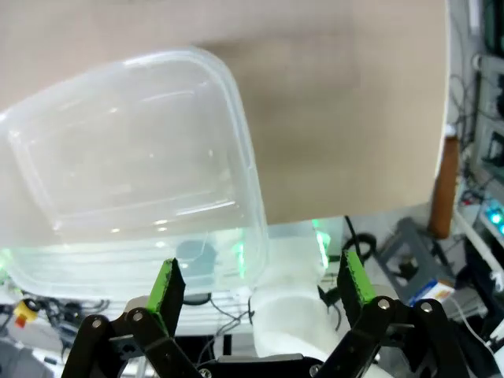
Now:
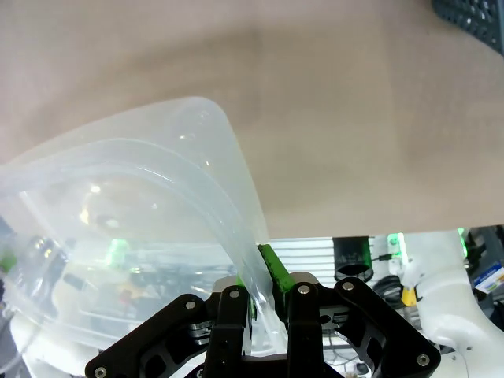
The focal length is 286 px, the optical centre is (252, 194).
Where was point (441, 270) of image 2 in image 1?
[274, 283]
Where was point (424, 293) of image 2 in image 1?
[252, 310]
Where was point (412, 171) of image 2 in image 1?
[160, 153]
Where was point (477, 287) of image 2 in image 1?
hidden
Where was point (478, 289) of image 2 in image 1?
hidden
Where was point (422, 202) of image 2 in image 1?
[193, 192]
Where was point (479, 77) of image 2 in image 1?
[205, 24]
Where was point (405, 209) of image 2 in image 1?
[176, 201]
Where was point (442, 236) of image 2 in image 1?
[283, 244]
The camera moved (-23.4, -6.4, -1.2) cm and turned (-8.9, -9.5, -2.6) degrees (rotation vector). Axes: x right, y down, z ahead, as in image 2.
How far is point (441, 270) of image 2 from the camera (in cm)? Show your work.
Match in image 1: (274, 283)
Lens distortion: too large to triangulate
Depth ≈ 40.8 cm
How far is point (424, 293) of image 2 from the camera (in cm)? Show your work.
Match in image 1: (252, 310)
Lens distortion: too large to triangulate
Depth ≈ 40.8 cm
